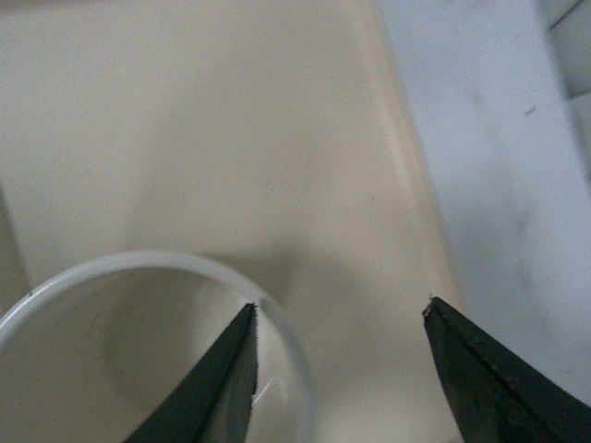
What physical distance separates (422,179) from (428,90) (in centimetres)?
5.6

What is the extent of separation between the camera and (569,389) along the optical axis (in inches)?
9.05

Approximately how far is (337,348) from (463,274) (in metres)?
0.089

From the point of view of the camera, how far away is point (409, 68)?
22.6 cm

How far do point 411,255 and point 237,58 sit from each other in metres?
0.152

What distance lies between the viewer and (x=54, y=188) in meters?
0.186

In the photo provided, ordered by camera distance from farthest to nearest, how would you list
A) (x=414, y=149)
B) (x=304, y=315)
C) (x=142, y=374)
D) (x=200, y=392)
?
(x=414, y=149)
(x=304, y=315)
(x=142, y=374)
(x=200, y=392)

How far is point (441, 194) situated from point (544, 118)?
0.090 metres

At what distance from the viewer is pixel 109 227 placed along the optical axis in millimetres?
188

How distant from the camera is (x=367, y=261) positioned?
0.698 feet

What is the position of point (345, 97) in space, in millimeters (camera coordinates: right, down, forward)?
(30, -76, 218)

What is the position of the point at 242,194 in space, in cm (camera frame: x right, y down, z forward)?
(-3.0, -1.7, 20.3)

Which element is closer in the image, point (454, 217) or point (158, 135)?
point (158, 135)

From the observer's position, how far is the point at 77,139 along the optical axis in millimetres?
189

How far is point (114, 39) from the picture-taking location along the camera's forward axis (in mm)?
196

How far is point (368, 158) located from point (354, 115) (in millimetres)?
27

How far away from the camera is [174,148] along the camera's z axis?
0.199 metres

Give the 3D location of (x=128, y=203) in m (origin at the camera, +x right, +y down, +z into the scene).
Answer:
(-0.088, -0.012, 0.192)

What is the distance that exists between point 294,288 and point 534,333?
15.5cm

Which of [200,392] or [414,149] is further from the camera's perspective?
[414,149]

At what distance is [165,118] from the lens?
0.653 feet

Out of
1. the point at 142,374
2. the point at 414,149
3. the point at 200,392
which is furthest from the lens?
the point at 414,149

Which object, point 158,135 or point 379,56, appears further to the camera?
point 379,56
